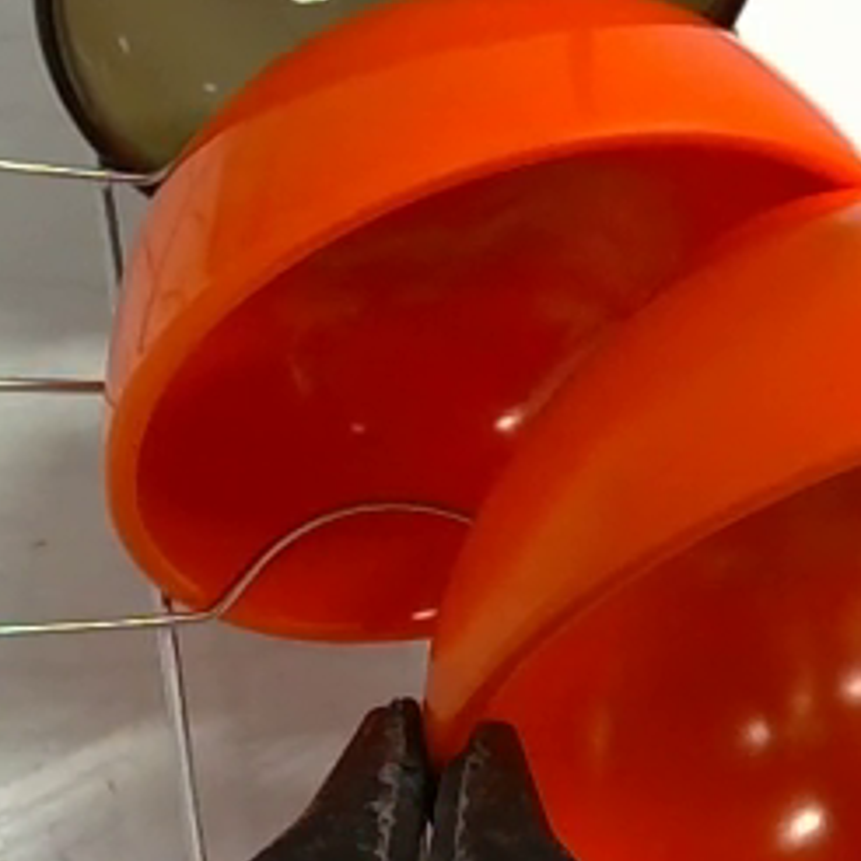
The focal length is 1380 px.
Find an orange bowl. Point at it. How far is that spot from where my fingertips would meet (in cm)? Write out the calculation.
Where the fingertips would meet: at (449, 753), depth ≈ 14.9 cm
Orange bowl: at (397, 145), depth ≈ 14.4 cm
Forward = object depth - fingertip depth = 14.4 - 14.9 = -0.5 cm
Right of the fingertips ≈ -0.5 cm
Down from the fingertips ≈ -6.4 cm
Distance = sqrt(forward^2 + right^2 + down^2) = sqrt((-0.5)^2 + (-0.5)^2 + (-6.4)^2) = 6.4 cm
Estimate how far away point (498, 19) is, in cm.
15.8
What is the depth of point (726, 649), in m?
0.183
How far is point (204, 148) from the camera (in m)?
0.162
